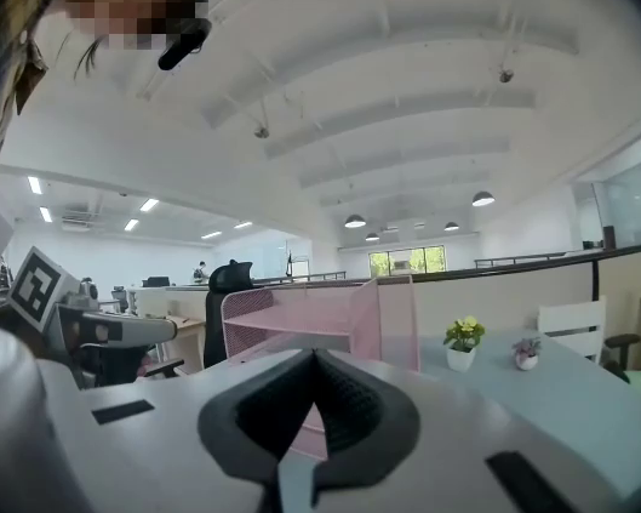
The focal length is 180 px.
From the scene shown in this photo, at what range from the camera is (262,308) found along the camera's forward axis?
1.234 ft

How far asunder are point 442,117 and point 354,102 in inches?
58.76

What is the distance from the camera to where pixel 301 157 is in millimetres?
3487

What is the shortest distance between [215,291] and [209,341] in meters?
0.307

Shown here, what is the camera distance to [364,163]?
12.123 ft

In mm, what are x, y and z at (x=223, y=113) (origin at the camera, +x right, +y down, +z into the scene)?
(-1439, -2147, 2154)

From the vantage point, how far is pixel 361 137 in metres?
3.015

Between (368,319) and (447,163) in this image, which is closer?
(368,319)

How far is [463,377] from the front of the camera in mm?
346

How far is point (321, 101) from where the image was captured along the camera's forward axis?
90.77 inches

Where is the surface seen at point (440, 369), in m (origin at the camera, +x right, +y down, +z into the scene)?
(0.340, 0.316, 0.412)

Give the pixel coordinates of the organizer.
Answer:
(295, 312)

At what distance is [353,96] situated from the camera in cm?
222.6

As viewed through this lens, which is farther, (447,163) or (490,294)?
(447,163)

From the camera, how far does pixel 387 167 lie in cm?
363.5

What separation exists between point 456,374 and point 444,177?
4.667 meters

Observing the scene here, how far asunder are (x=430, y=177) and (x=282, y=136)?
3389mm
